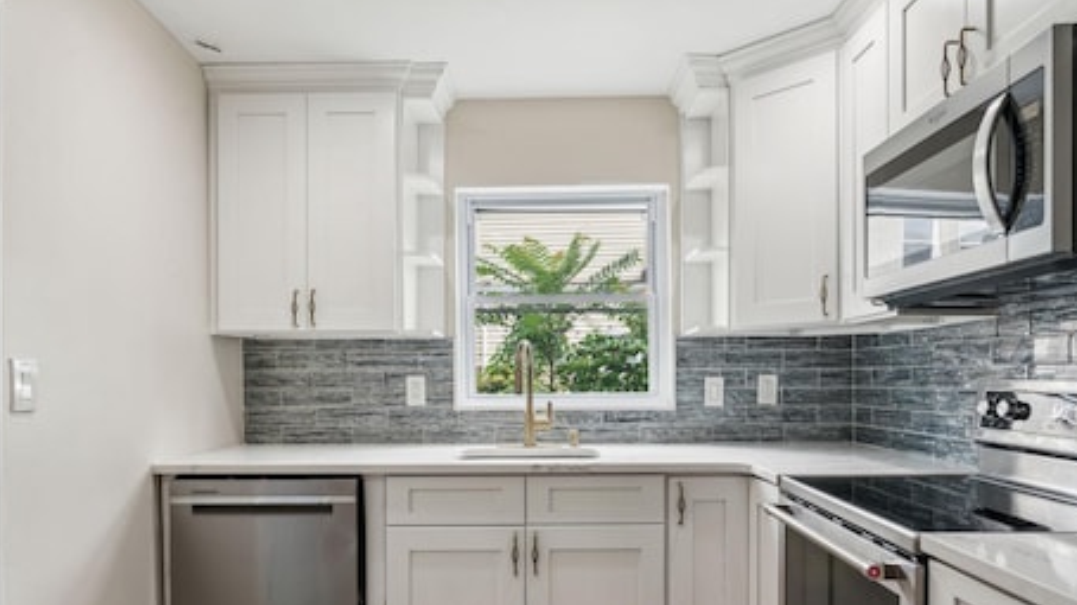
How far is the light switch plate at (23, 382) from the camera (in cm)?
169.2
